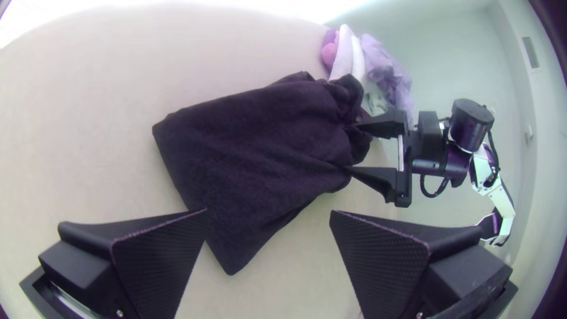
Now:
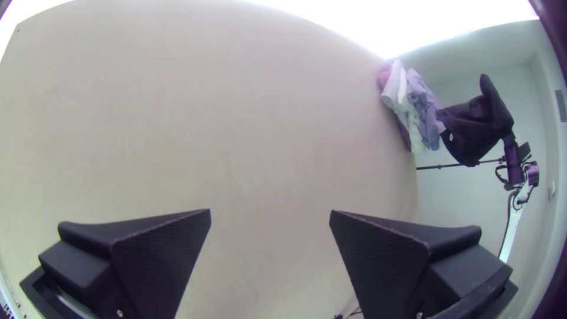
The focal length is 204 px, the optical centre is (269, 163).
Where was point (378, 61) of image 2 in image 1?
[317, 29]
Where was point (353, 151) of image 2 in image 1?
hidden
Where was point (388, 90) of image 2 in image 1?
[338, 69]
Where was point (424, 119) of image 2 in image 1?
[393, 99]
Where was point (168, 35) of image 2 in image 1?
out of view
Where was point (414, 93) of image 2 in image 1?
[377, 70]
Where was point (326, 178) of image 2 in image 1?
[268, 263]
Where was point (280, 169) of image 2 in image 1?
[191, 297]
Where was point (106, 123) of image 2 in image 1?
out of view
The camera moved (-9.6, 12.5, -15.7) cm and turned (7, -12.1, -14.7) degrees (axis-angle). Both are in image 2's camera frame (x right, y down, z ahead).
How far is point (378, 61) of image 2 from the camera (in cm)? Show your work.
Same point in image 1: (317, 29)
Lens distortion: too large to triangulate
Depth ~ 60.4 cm
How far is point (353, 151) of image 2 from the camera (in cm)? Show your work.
Same point in image 1: hidden, so can't triangulate
Depth ~ 43.0 cm
